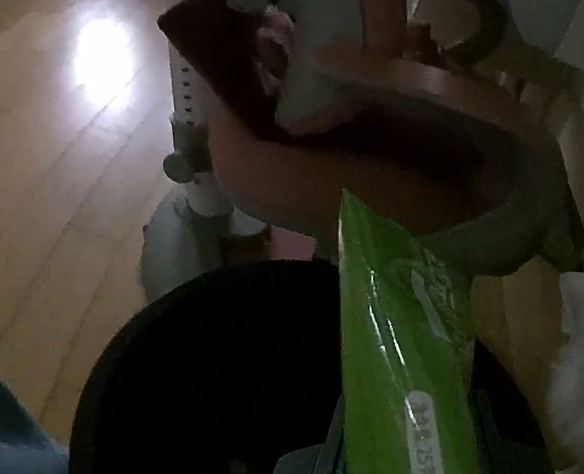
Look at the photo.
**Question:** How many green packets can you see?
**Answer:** Just one.

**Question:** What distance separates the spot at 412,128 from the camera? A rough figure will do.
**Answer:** 50 centimetres

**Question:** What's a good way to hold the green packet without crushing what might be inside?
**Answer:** Grip it gently near its edge and avoid squeezing the middle.

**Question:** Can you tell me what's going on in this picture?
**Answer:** A shiny green packet is held over a round black bin on a wooden floor, with a pinkish and grey piece of furniture behind it.

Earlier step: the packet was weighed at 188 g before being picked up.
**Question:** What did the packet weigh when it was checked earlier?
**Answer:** 188 g

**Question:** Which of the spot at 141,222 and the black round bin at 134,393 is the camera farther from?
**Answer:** The spot at 141,222

